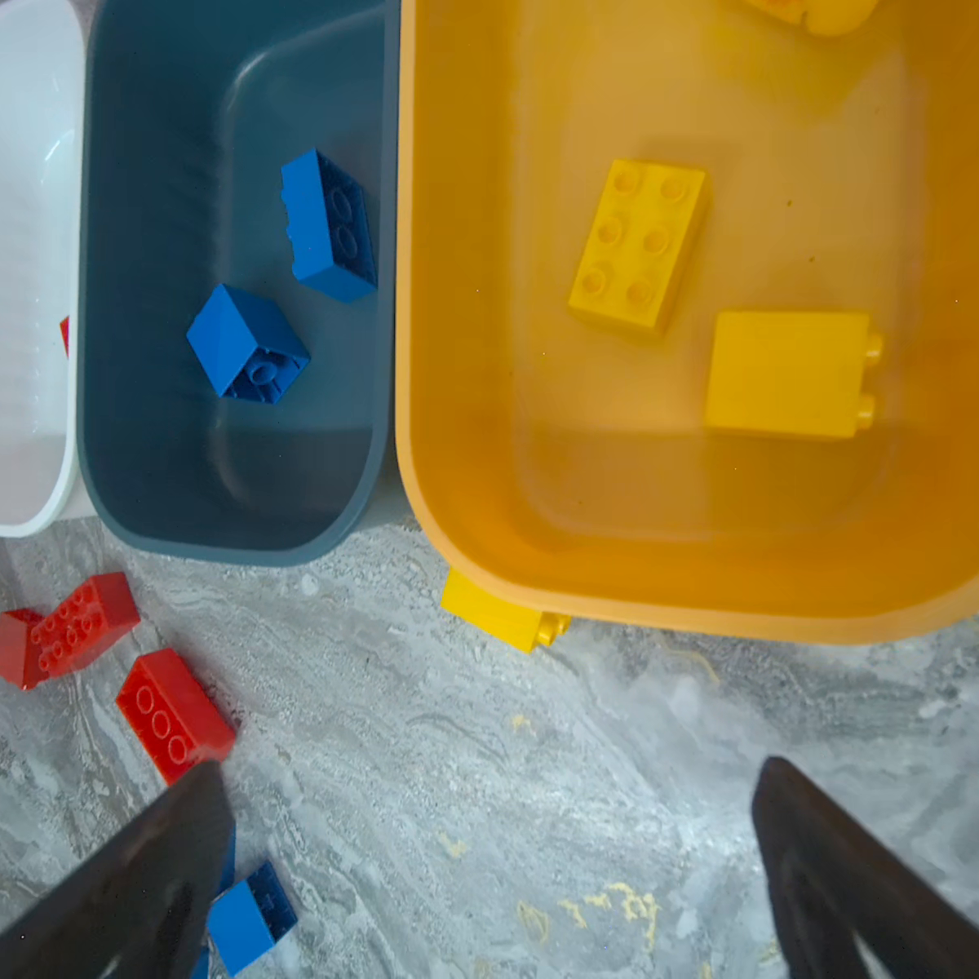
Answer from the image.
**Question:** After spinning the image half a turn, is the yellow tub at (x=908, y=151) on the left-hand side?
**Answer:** yes

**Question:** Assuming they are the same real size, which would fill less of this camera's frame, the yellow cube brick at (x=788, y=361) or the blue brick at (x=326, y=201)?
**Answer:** the blue brick

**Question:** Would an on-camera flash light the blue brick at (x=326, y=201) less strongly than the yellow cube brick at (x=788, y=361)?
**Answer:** yes

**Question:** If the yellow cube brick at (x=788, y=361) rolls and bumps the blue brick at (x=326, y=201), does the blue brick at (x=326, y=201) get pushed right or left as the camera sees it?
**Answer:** left

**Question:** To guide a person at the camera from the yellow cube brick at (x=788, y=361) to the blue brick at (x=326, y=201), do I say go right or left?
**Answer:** left

